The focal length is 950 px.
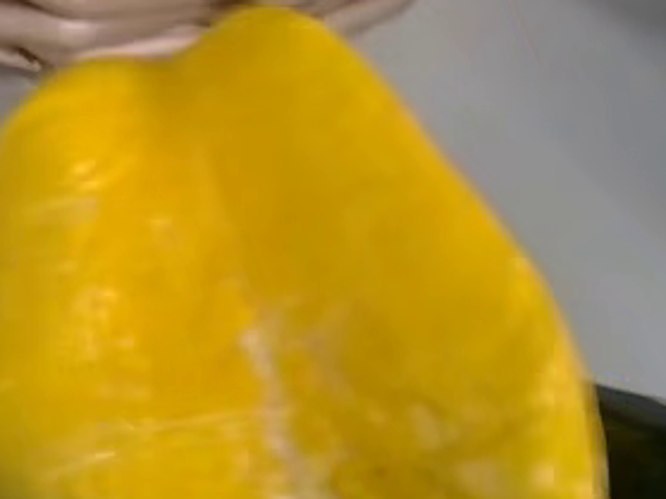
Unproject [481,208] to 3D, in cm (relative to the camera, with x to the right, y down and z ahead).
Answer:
(1.2, -0.3, 8.5)

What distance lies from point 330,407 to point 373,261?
1.4 centimetres

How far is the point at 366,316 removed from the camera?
0.261 feet

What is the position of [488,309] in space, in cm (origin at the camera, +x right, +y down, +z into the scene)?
(1.2, 0.5, 7.8)

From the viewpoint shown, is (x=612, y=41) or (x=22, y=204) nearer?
(x=22, y=204)

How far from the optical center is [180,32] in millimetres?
149

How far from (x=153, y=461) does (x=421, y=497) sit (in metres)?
0.021

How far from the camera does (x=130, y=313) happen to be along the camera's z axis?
0.078 meters

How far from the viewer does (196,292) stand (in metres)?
0.081

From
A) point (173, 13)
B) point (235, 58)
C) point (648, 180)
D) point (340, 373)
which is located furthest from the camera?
point (648, 180)

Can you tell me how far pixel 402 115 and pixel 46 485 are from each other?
0.047m

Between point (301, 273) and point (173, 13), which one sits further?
point (173, 13)

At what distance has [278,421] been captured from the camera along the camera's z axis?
7.5 cm

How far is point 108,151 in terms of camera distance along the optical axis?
0.289ft

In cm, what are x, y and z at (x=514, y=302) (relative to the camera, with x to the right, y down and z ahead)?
(1.4, 0.4, 7.8)

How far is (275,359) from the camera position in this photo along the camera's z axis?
0.078 m

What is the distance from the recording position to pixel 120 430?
0.237ft

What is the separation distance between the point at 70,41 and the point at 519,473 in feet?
0.325

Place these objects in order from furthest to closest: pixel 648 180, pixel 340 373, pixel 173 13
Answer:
pixel 648 180 → pixel 173 13 → pixel 340 373

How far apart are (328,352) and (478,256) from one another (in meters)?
0.015

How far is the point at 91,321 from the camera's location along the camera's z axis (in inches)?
3.05

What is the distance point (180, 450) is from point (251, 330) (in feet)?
0.041

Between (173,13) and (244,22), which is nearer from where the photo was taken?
(244,22)
